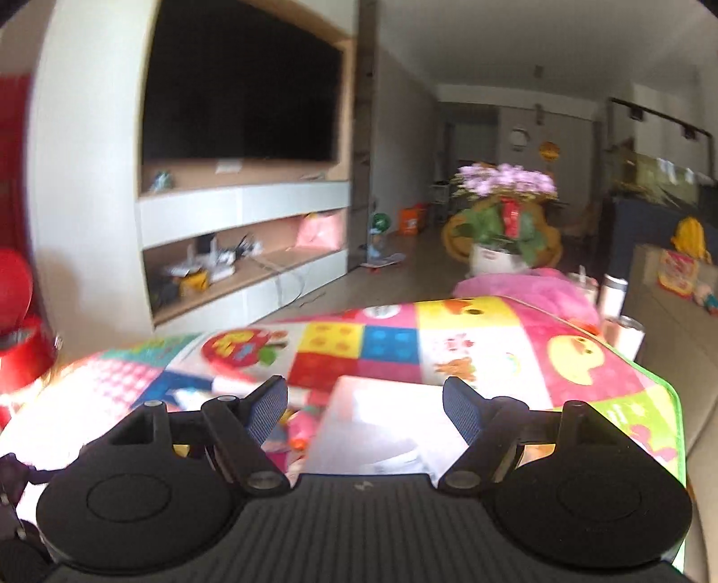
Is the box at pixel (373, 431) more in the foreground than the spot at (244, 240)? yes
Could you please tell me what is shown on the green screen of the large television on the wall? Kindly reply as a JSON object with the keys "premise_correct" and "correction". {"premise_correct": false, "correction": "The large television's screen is not green; it is dark and appears to be switched off."}
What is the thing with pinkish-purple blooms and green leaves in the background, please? A potted flowering plant
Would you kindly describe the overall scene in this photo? The photo shows a living space seen from behind a black gripper, with a brightly coloured, cartoon-patterned mat and a whitish open container in front of it. A large dark television hangs above white shelving on the left, and a beige sofa is on the right. Further back there are flowers in a white pot and an open area leading deeper into the home.
